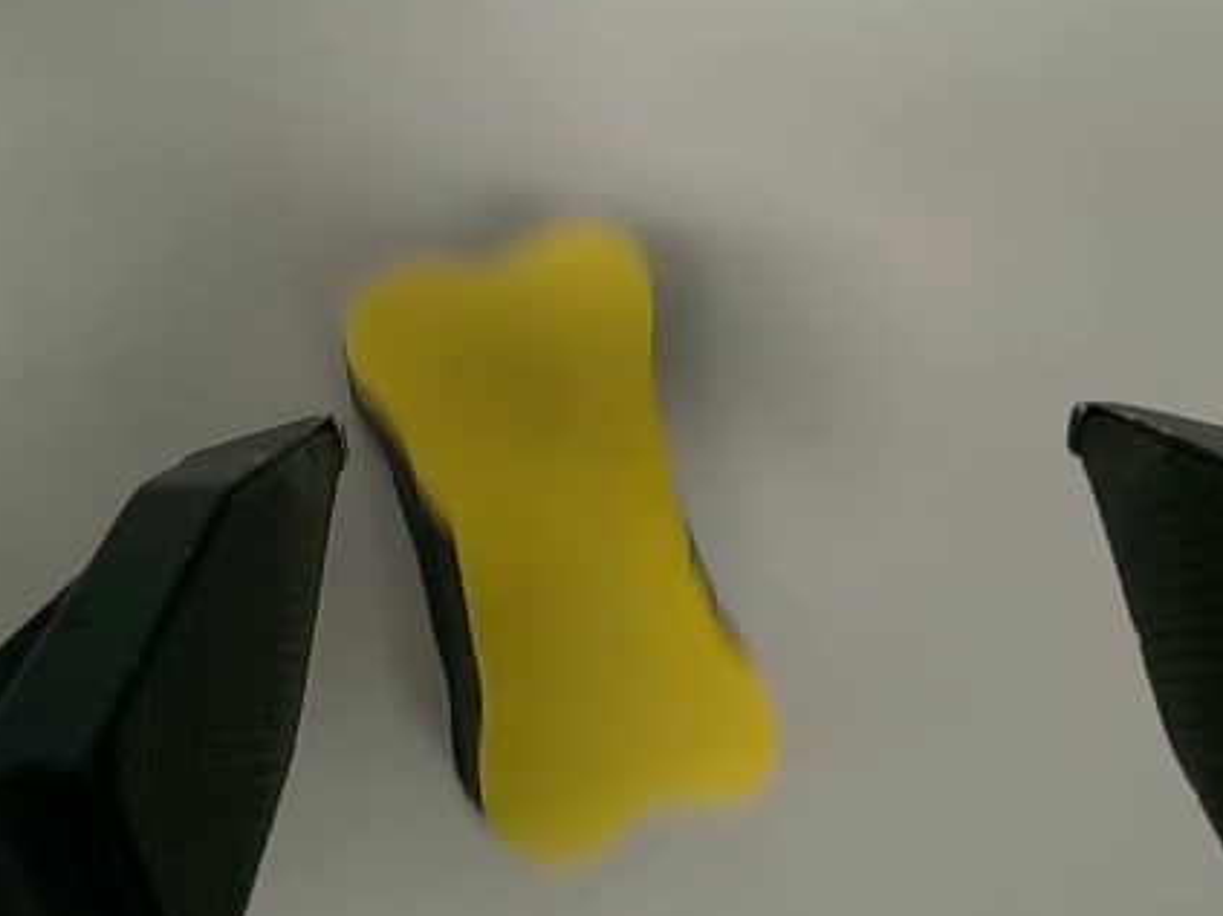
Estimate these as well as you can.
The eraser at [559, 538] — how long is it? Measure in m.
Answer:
approximately 0.073 m
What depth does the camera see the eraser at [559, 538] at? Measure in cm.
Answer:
approximately 14.3 cm
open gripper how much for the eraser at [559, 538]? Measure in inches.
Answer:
approximately 1.3 in
